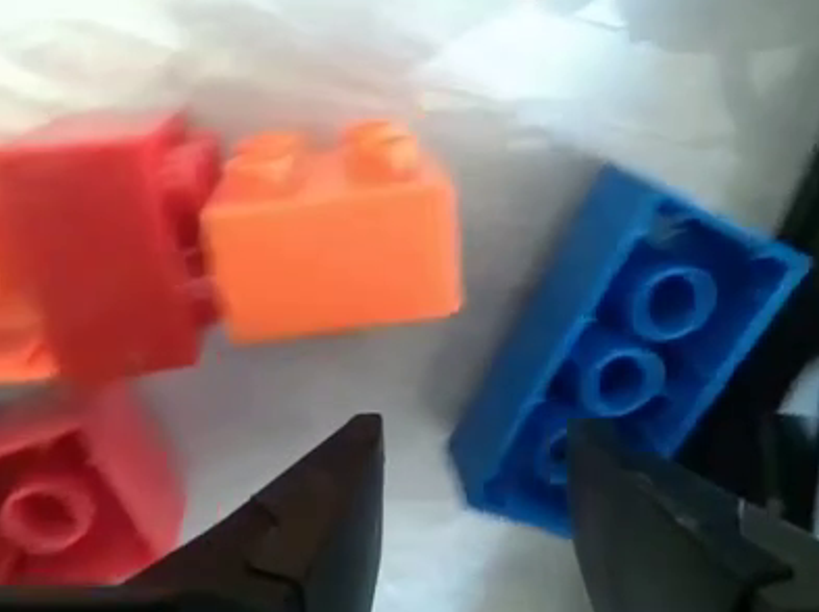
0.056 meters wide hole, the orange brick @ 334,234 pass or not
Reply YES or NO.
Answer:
YES.
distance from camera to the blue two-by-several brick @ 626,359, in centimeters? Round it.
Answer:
~12 centimeters.
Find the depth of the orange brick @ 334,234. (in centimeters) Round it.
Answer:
~9 centimeters.
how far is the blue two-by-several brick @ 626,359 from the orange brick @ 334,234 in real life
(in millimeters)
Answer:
~59 millimeters.
